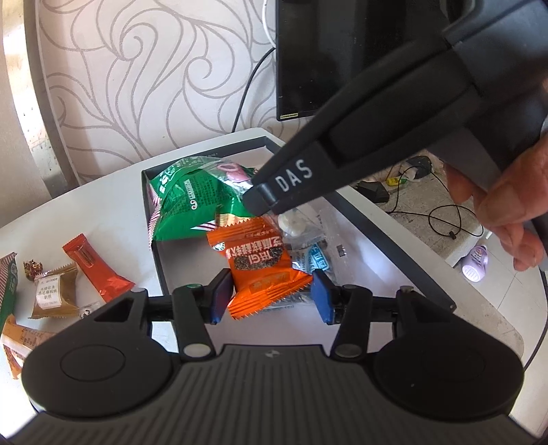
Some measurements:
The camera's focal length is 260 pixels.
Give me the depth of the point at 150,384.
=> The depth is 4.5 centimetres.
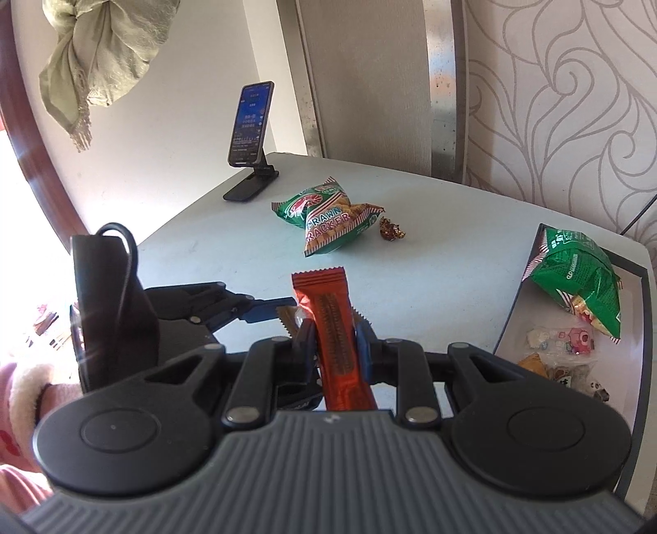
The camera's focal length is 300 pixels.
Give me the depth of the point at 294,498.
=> The depth is 3.5 centimetres.
